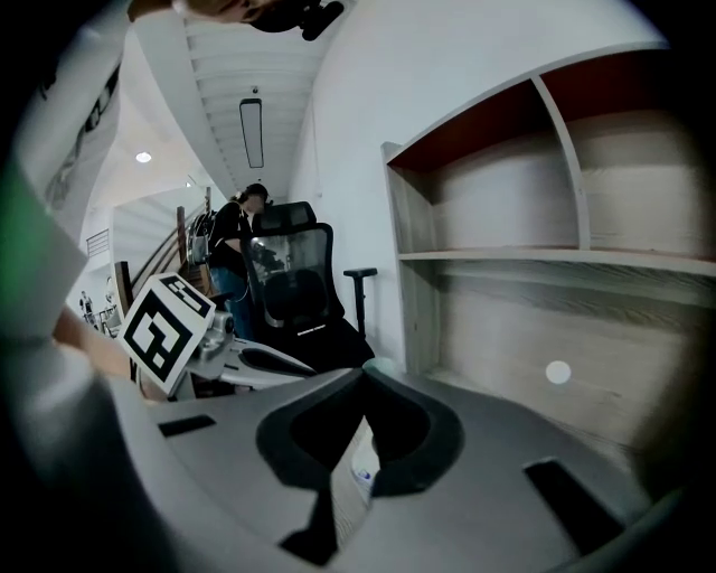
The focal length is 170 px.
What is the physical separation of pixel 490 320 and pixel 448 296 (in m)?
0.123

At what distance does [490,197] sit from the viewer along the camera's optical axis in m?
0.265

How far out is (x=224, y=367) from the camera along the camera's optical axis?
111 mm

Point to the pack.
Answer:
[363, 460]

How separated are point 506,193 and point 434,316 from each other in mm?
331

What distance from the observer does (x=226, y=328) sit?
0.478 ft

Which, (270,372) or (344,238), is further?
(344,238)

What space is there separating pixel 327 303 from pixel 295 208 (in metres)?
0.579

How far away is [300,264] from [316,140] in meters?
1.098

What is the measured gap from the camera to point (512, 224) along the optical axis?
24.1cm

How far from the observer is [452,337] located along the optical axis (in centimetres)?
41.4

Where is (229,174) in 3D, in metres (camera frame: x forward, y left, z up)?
(2.079, 2.251, 1.841)

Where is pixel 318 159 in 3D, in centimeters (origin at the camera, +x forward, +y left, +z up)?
(113.4, 36.4, 98.6)

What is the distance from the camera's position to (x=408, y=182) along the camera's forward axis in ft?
1.160

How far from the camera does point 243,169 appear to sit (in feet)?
6.904

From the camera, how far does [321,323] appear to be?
891mm

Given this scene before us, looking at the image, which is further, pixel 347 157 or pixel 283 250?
pixel 283 250

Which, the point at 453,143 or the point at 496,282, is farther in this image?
the point at 496,282
